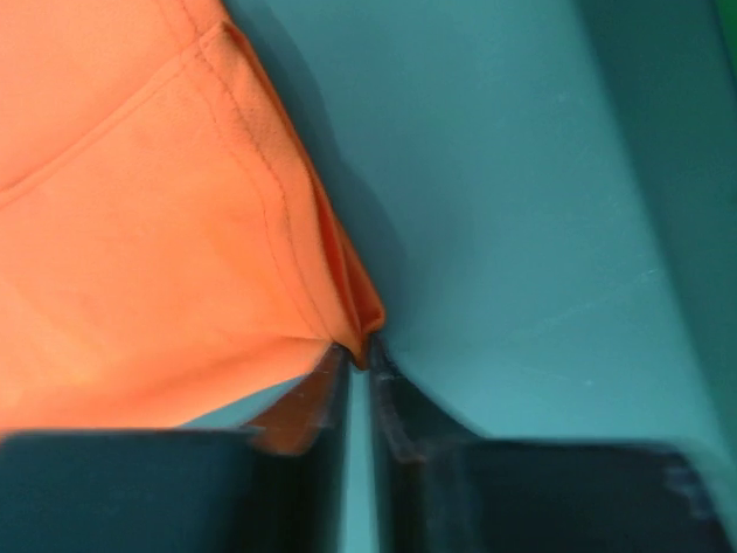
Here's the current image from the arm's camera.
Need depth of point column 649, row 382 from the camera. 13.9 cm.
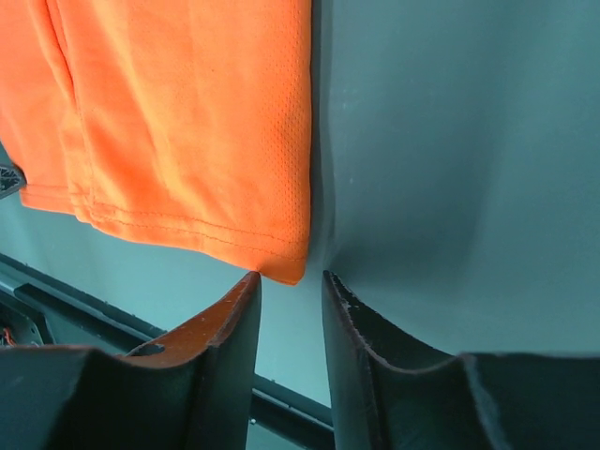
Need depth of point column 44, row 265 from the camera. 29.3 cm.
